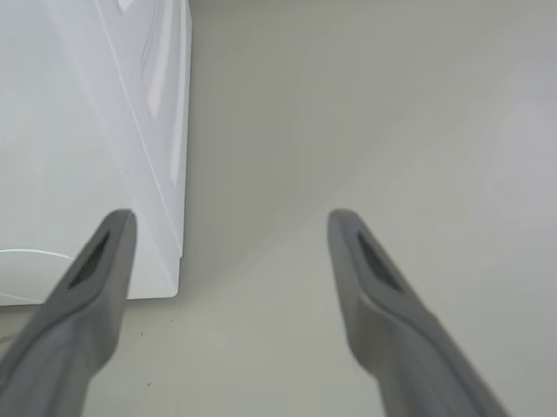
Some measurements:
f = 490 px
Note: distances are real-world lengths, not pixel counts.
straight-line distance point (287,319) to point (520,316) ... 22.1 centimeters
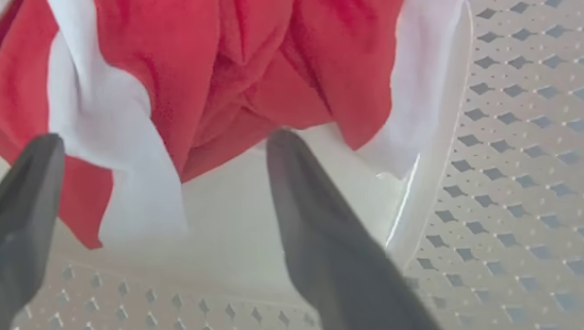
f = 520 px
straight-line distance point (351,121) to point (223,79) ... 8.2 centimeters
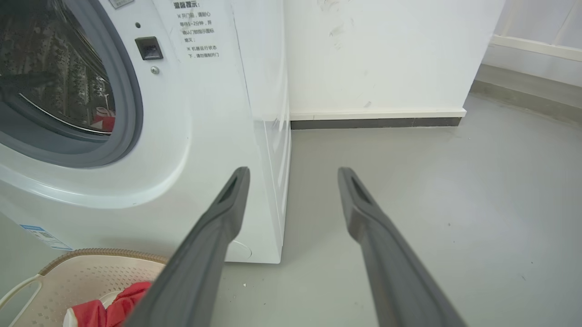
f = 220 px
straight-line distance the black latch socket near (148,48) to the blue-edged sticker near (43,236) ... 60.4 centimeters
